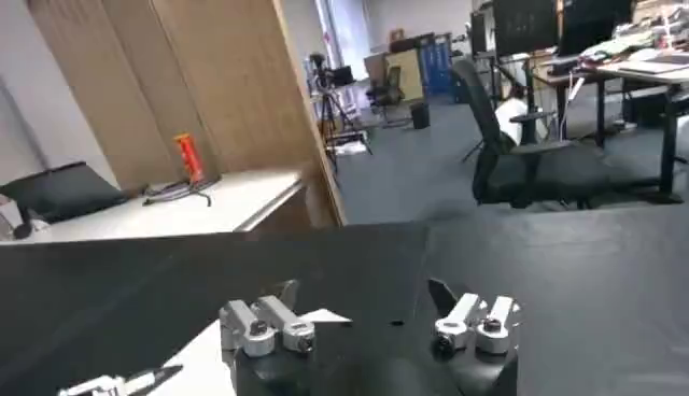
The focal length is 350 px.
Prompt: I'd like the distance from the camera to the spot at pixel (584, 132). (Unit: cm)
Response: The distance from the camera to the spot at pixel (584, 132) is 306.7 centimetres.

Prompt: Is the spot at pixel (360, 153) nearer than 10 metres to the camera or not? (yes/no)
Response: Yes

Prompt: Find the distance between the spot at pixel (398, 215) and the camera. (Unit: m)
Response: The spot at pixel (398, 215) appears at a camera distance of 2.731 metres.

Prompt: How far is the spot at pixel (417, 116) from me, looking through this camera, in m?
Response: The spot at pixel (417, 116) sits 5.235 metres from the camera.

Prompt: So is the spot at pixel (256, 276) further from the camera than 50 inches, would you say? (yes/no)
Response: No

